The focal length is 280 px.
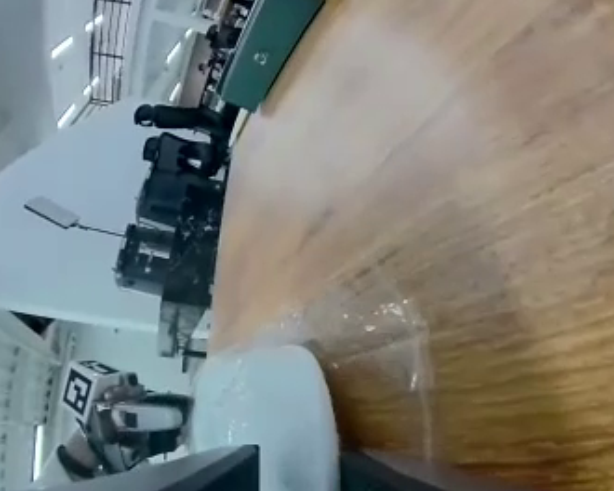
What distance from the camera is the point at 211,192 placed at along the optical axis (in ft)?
3.57

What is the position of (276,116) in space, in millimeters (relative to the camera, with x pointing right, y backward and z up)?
(-38, -361, 168)

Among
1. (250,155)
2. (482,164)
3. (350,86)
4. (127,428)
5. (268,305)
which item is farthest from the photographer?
(250,155)

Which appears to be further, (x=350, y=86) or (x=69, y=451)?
(x=69, y=451)

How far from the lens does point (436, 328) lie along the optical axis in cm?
8.1

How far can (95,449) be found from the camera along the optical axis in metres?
0.24

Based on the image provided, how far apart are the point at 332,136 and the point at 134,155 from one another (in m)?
3.87

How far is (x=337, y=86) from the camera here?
0.20 meters

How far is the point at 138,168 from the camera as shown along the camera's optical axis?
312.5cm

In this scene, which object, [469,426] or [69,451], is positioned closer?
[469,426]

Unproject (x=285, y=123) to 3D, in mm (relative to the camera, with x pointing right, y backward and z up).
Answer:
(-23, -309, 135)

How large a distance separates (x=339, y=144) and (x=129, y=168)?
3.71 m

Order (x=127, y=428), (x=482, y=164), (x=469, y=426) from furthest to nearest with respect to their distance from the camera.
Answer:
(x=127, y=428)
(x=482, y=164)
(x=469, y=426)

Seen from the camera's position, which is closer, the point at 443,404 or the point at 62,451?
the point at 443,404

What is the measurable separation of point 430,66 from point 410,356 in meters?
0.12

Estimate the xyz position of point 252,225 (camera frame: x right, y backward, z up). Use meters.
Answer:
(-0.065, -0.334, 0.024)

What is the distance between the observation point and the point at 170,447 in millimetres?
287

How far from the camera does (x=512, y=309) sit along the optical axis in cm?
6.1

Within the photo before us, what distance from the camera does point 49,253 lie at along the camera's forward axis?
186.7 cm

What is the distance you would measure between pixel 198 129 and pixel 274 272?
8.168 feet

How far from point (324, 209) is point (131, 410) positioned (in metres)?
0.32

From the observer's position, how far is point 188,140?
3.04m

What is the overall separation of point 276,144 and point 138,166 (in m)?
3.56
